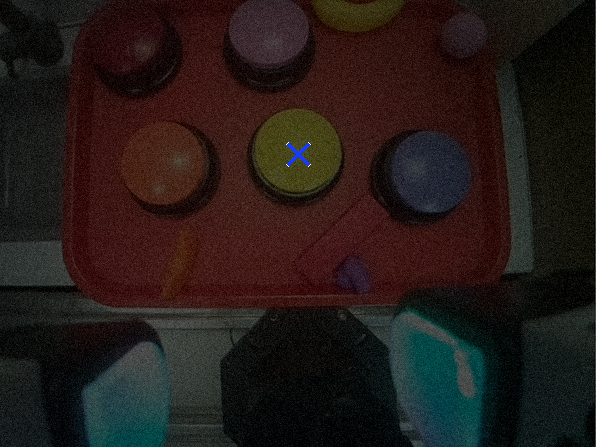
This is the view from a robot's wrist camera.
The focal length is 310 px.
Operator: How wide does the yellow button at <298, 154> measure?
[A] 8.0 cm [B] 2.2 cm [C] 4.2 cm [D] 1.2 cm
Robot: A
